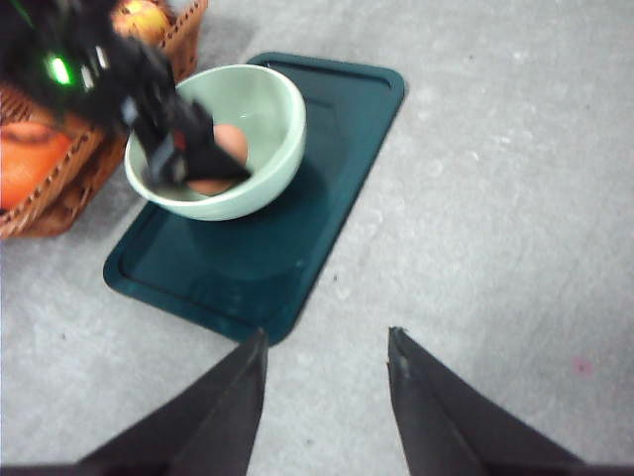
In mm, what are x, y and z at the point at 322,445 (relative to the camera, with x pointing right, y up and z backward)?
(-2, -122, -264)

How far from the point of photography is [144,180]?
0.982ft

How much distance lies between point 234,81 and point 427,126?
15.8 centimetres

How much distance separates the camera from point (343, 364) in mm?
285

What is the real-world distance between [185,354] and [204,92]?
0.195m

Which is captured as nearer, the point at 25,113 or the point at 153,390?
the point at 153,390

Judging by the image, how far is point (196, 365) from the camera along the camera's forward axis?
302 mm

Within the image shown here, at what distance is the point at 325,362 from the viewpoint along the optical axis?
28.7 centimetres

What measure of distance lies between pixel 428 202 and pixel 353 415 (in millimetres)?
158

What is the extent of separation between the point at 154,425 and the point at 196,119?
0.229 metres

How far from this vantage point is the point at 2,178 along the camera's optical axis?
33.3 centimetres

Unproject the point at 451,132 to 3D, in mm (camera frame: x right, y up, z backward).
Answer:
(101, 84, -360)

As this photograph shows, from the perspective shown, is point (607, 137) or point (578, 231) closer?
point (578, 231)

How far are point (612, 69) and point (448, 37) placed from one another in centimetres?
13.9

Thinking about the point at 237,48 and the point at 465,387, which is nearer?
the point at 465,387

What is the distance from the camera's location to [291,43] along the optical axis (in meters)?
0.452

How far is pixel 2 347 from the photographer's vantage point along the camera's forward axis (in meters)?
0.335

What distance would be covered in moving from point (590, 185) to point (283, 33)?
32.2 cm

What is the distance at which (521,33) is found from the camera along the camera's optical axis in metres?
0.400

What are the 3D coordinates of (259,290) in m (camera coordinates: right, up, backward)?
(-0.047, -0.038, -0.316)

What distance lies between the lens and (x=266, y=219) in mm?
346

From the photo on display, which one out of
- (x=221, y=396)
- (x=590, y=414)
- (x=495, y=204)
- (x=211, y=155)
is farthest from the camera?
(x=495, y=204)

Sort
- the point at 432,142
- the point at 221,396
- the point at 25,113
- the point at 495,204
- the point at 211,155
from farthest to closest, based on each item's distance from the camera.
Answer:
the point at 25,113, the point at 432,142, the point at 495,204, the point at 211,155, the point at 221,396
